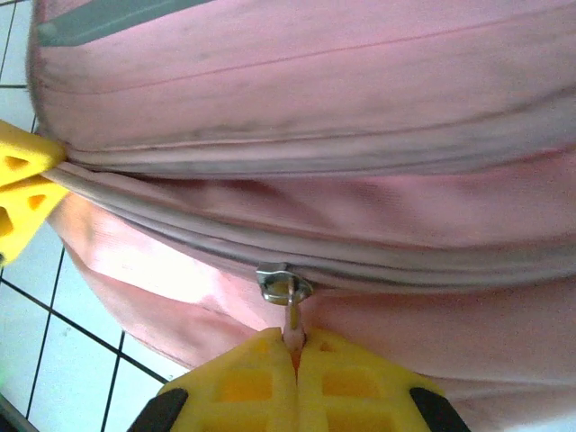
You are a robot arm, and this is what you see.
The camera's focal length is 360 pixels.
Question: In this picture, how far from the camera is the surface at (101, 155)?
Answer: 12.2 cm.

Question: In this picture, how far from the camera is the surface at (61, 182)?
Answer: 12.1 cm.

Question: In this picture, how far from the camera is the surface at (201, 300)?
Answer: 12.7 cm.

Question: In this picture, how far from the camera is the surface at (53, 332)?
Answer: 30.5 cm.

Question: In this picture, how far from the camera is the surface at (182, 381)?
Answer: 6.7 cm.

Question: In this picture, how far from the camera is the surface at (321, 96)?
Answer: 8.9 cm.

Question: Report the depth value at the surface at (99, 365).
Answer: 27.0 cm.

